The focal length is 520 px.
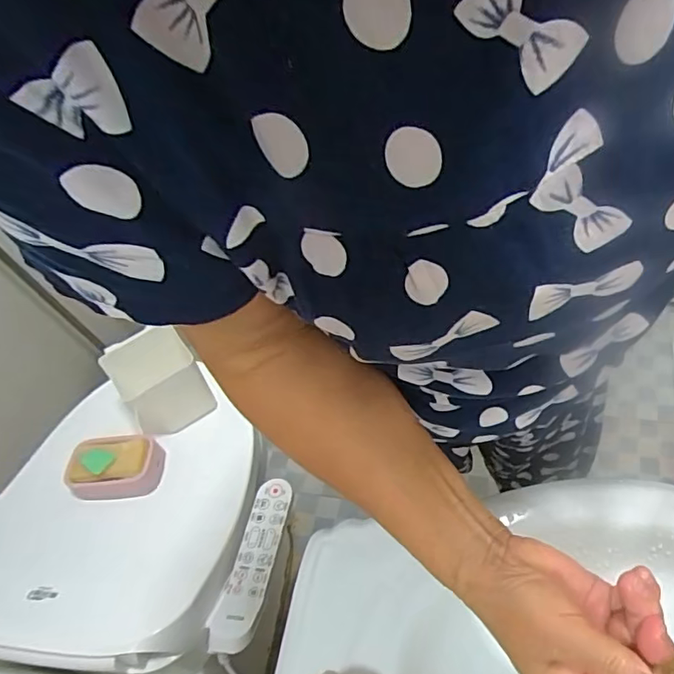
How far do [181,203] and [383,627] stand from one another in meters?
0.360

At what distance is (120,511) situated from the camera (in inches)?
40.73

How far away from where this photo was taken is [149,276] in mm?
238

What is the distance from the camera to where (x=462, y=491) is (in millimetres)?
310

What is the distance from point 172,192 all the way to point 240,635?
62.3cm

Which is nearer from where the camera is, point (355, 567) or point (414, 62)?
point (414, 62)

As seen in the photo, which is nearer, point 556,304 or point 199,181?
point 199,181

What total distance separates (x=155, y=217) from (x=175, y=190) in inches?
0.50

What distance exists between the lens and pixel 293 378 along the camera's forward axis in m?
0.323

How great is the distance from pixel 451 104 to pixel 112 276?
15.0cm

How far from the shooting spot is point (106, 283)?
0.245m

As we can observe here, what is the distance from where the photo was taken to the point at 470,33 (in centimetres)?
20.0

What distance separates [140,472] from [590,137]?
2.486 ft

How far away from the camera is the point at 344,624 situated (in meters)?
0.409

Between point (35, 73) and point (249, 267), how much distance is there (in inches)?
3.45

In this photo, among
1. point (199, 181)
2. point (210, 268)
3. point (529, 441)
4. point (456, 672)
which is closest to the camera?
point (199, 181)

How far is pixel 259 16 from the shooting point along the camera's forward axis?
0.186m

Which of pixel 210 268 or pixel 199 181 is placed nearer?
pixel 199 181

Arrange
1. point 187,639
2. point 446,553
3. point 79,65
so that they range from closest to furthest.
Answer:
1. point 79,65
2. point 446,553
3. point 187,639

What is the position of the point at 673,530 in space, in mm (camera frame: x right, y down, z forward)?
(291, 166, 383)

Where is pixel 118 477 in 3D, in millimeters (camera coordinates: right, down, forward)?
(-309, 212, 790)

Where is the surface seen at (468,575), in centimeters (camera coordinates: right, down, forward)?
(7.6, 14.0, 27.5)

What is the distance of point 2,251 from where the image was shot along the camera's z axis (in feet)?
4.054
